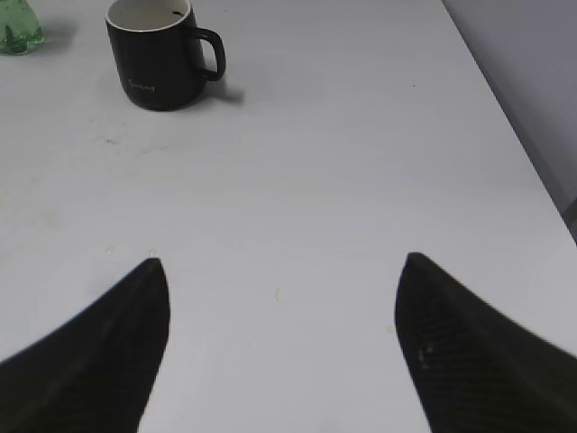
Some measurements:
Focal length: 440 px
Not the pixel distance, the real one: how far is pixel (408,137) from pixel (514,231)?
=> About 131 mm
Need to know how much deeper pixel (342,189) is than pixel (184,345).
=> About 86 mm
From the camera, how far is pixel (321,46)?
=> About 534 mm
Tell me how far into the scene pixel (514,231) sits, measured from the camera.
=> About 377 mm
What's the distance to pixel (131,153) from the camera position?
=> About 422 mm
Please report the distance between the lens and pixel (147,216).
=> About 379 mm
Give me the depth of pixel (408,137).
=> About 442 mm
